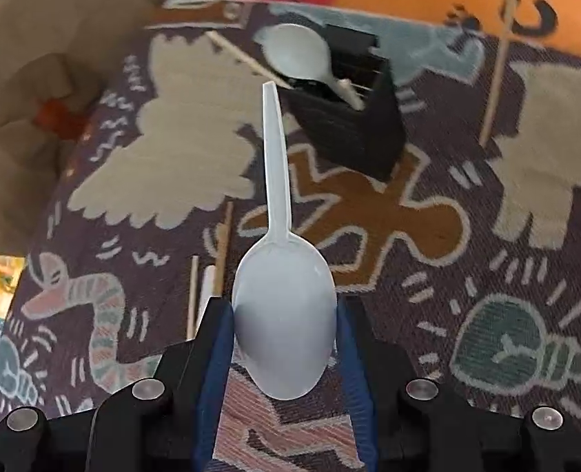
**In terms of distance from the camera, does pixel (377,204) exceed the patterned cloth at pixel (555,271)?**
yes

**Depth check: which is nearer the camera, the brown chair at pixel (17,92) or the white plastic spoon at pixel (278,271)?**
the white plastic spoon

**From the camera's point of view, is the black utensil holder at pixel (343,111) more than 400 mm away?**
no

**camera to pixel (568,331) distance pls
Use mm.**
~276 mm

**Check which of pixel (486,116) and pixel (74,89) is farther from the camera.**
pixel (74,89)

